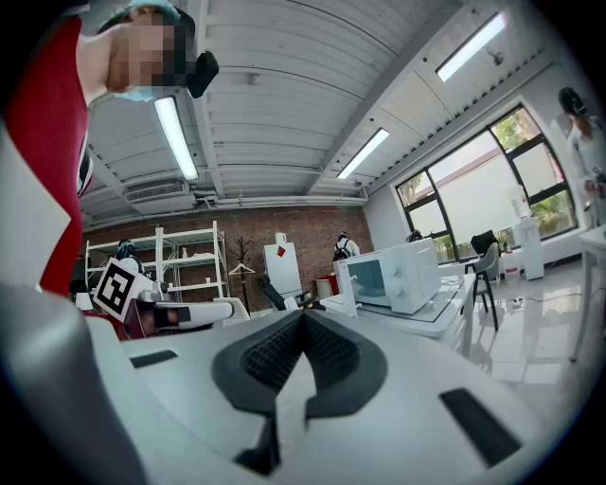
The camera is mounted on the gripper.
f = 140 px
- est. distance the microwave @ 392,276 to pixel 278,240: 7ft
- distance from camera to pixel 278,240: 8ft
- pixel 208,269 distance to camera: 8ft
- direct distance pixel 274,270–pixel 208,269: 4ft
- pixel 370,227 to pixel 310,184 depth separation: 3ft
